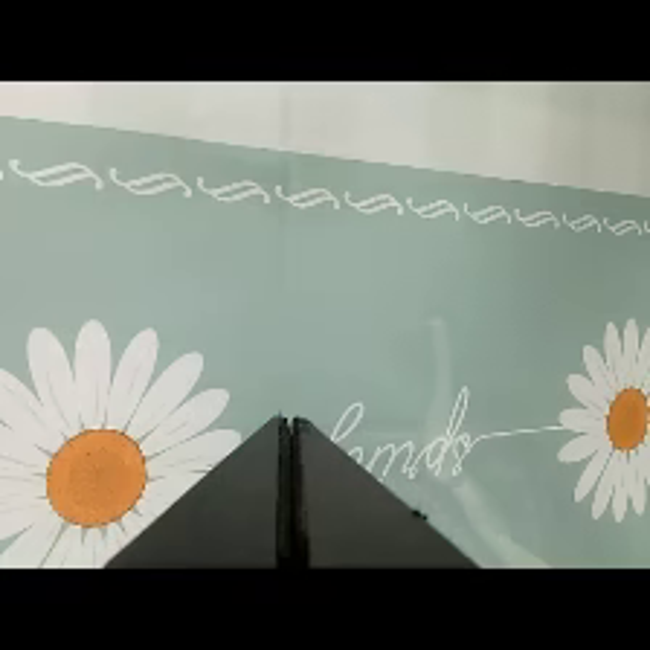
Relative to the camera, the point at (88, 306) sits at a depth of 26 cm.
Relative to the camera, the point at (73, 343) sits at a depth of 26 cm.
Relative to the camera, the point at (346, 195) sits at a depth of 31 cm.
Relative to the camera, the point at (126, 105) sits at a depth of 26 cm.
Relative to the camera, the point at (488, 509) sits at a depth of 37 cm.
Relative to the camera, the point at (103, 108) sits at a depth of 26 cm.
